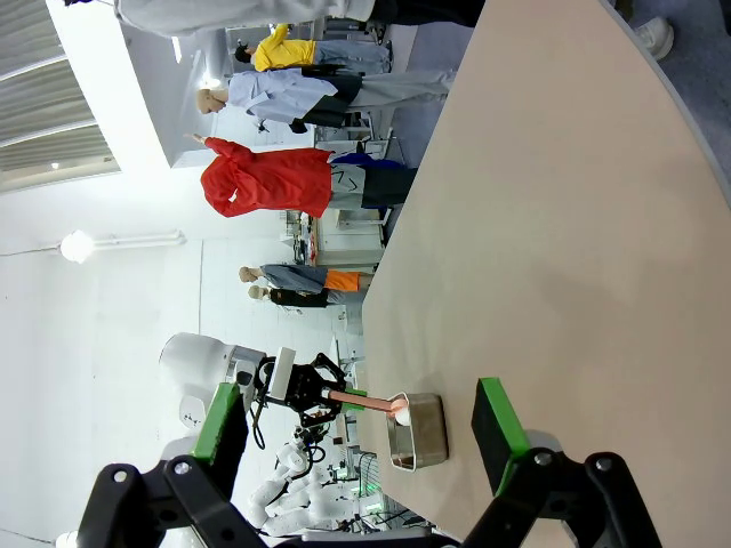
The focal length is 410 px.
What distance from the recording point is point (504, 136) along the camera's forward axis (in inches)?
15.48

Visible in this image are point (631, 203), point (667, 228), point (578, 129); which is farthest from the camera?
point (578, 129)

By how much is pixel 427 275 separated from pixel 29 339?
21.655 ft

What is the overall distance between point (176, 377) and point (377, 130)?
155.38 inches

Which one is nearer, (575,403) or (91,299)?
(575,403)

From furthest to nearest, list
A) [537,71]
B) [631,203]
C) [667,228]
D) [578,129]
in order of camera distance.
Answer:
[537,71]
[578,129]
[631,203]
[667,228]

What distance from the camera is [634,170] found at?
0.226m

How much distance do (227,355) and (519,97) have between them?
557 mm

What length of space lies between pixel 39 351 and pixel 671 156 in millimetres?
6830

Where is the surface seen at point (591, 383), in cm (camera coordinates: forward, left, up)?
(28.0, -17.2, -7.8)

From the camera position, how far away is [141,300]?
17.360 ft

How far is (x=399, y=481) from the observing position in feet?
2.960

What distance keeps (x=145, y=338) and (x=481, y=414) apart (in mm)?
5974

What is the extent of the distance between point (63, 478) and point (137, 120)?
4963 millimetres

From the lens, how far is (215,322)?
17.868ft

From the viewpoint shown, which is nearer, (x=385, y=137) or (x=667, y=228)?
(x=667, y=228)

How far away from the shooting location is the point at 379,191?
8.406ft

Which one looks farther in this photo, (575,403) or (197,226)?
(197,226)

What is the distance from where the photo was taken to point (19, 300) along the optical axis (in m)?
4.796

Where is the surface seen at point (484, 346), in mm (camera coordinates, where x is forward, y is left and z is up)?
(467, -138, -76)

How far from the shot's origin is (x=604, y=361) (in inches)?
10.41

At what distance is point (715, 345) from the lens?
0.547 ft

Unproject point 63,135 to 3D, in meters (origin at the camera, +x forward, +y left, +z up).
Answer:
(4.276, 4.098, 1.976)
